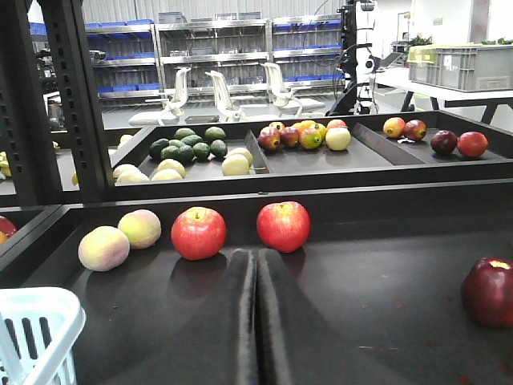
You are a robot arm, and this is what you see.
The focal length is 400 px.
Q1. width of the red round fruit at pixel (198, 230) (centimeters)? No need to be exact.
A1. Roughly 10 cm.

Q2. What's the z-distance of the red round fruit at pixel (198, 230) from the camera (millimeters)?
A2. Roughly 681 mm.

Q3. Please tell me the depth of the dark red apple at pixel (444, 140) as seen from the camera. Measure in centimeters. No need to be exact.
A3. Roughly 121 cm.

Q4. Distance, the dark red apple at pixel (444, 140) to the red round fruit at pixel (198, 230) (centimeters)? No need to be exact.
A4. Roughly 88 cm.

